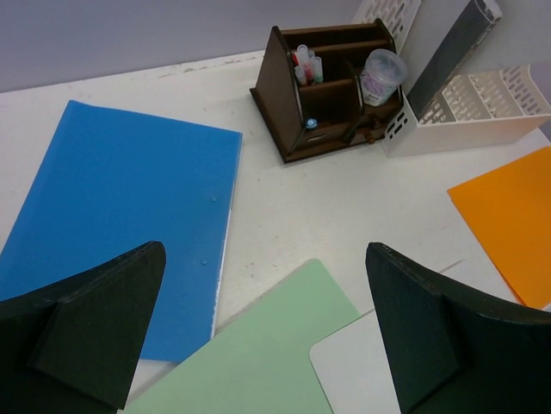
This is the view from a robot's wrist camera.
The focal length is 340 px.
If the blue folder were shoved to the right across the picture, would it head toward the edge or the middle?
Answer:
The middle
Between the blue folder and the image centre, which has the larger pixel x-coordinate, the object or the centre?
Answer:
The centre
